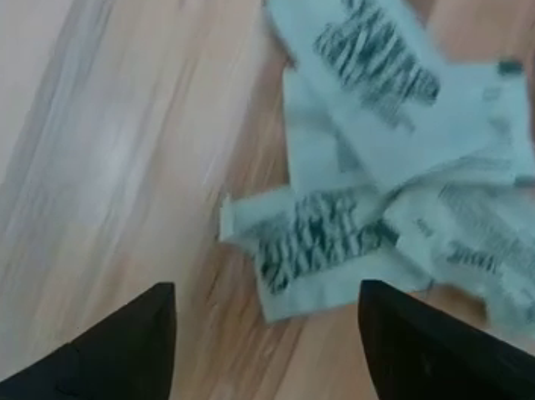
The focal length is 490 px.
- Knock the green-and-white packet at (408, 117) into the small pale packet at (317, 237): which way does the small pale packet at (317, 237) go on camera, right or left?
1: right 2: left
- 2
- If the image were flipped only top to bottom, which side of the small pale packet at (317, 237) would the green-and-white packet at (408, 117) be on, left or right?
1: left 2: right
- 2
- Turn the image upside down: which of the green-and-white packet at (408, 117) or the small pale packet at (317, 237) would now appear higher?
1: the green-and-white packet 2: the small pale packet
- 2
